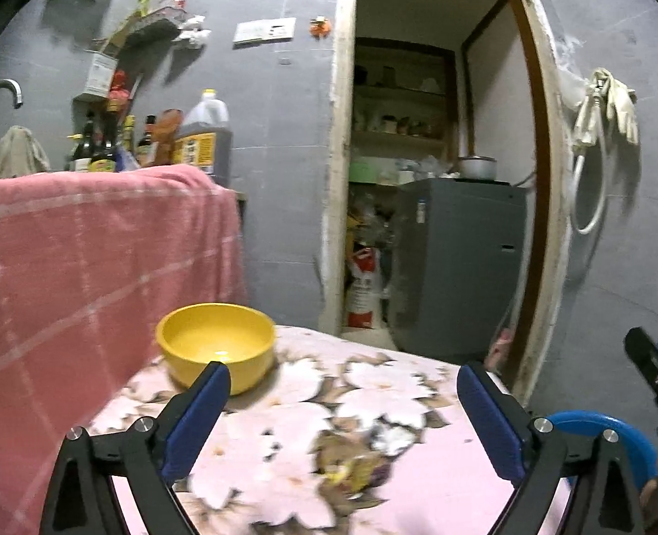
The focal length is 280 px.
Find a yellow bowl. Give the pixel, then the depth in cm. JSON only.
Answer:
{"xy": [216, 343], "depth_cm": 34.1}

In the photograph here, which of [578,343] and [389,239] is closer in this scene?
[578,343]

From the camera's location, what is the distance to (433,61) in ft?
5.36

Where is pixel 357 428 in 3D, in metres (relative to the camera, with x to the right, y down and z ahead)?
(0.027, 0.156, 0.243)

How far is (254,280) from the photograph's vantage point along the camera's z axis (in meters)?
0.72

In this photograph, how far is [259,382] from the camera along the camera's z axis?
30.2cm

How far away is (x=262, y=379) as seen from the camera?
30.6cm

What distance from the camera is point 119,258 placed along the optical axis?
252 mm

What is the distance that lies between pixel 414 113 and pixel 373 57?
552mm

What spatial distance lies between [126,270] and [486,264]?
1196 millimetres

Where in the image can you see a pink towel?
[85,274]

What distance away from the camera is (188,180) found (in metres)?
0.40

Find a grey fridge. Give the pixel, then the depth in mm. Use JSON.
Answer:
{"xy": [458, 264], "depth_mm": 1061}

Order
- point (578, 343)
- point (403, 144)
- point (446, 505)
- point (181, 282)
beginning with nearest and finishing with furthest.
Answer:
point (446, 505), point (181, 282), point (578, 343), point (403, 144)

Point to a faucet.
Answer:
[16, 91]

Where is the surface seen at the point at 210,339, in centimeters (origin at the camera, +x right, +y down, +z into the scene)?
(-15.6, 9.1, 34.0)

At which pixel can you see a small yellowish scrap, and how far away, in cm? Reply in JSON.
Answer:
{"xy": [339, 474], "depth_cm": 18.4}

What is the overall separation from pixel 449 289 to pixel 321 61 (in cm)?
94.3

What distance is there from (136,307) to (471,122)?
2.03 metres

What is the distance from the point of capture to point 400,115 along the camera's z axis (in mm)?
1781

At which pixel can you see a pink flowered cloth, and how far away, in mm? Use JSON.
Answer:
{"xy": [385, 504], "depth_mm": 159}

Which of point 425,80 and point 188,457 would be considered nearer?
point 188,457

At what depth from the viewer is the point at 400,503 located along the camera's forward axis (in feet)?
0.52
